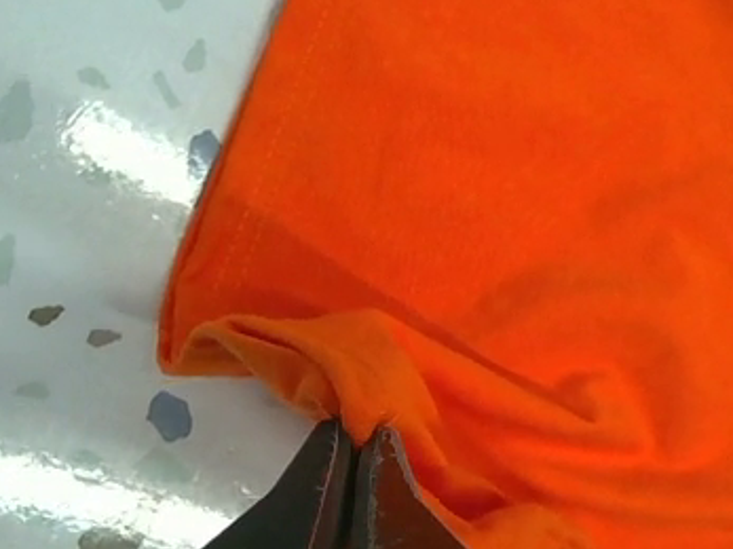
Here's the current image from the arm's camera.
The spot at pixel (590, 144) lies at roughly 30 cm from the camera.
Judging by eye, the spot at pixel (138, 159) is 23 cm from the camera.
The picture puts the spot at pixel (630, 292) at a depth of 31 cm.
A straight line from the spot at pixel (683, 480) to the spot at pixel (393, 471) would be 25 cm long.
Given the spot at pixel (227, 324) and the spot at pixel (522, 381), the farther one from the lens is the spot at pixel (522, 381).
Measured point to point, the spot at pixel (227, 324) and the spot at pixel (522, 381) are 12 cm apart.
